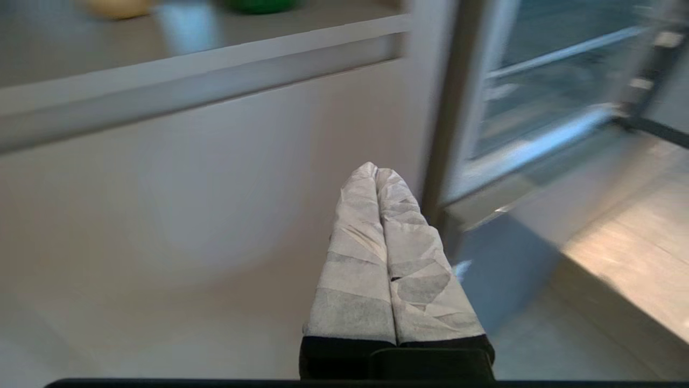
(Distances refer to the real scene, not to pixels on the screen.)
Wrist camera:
est. distance pixel (x=514, y=172) to pixel (x=363, y=52): 35.0 cm
farther of pixel (x=428, y=23) and pixel (x=221, y=263): pixel (x=221, y=263)
measured depth of pixel (x=434, y=191): 57.7 cm
range to pixel (x=514, y=172): 58.9 cm
